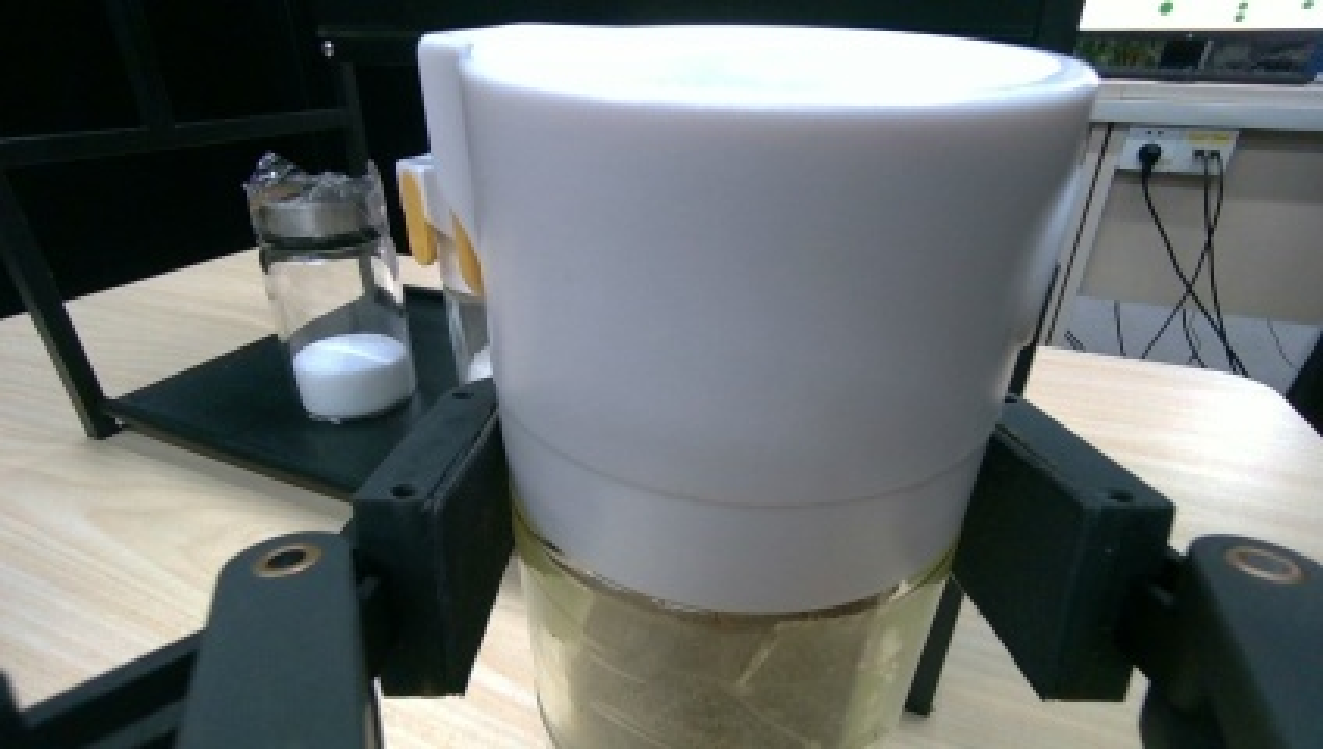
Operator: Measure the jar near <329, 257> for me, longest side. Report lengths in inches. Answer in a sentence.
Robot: From one end to the other, the jar near <329, 257> is roughly 4.3 inches.
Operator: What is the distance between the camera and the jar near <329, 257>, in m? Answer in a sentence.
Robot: The estimated depth of the jar near <329, 257> from the camera is 0.294 metres.
